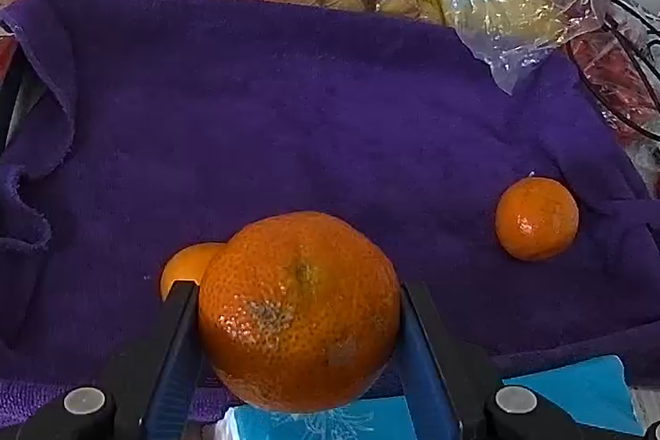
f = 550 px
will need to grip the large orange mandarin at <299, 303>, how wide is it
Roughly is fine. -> 4cm.
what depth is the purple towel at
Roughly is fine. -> 27cm.
